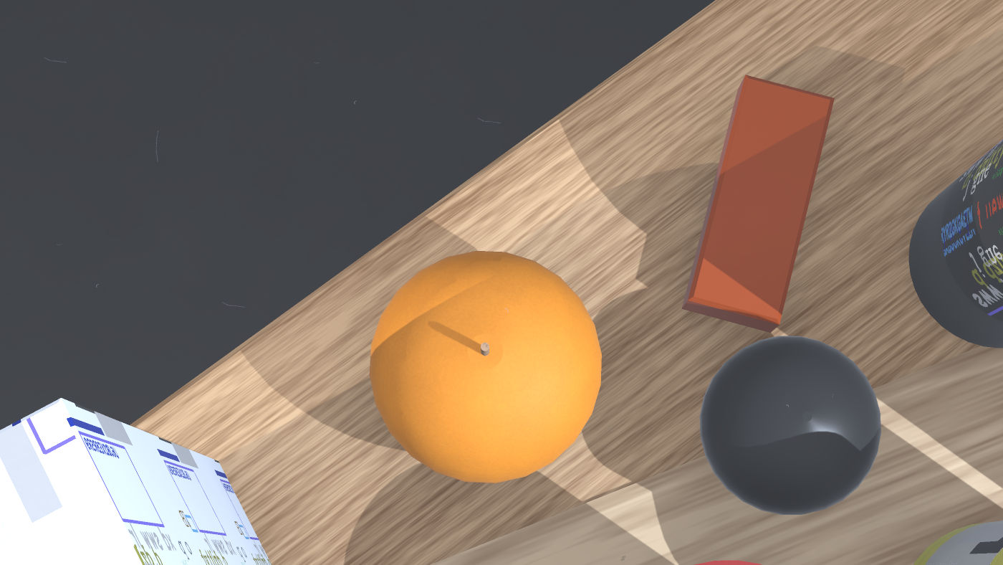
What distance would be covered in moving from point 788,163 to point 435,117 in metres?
0.842

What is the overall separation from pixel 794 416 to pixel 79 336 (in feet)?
3.113

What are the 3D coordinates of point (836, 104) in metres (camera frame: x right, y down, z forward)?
(0.117, -0.062, 0.546)

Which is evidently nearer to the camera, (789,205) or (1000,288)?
(1000,288)

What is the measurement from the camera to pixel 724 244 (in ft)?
1.695

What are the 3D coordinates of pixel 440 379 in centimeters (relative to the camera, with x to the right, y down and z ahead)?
(-1.8, 2.9, 46.2)

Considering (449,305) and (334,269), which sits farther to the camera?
(334,269)

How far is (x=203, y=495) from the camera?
1.482ft

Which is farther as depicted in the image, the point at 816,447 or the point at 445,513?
the point at 445,513

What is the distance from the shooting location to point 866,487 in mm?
521

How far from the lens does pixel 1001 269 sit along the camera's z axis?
0.455 metres

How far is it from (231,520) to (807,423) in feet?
0.583

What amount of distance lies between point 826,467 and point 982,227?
85mm

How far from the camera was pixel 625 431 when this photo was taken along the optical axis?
525 millimetres

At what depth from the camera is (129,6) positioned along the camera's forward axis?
1361 millimetres

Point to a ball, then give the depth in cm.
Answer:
(790, 425), 46.8 cm

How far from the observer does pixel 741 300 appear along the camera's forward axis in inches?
20.21

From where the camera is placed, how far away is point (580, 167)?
542 millimetres
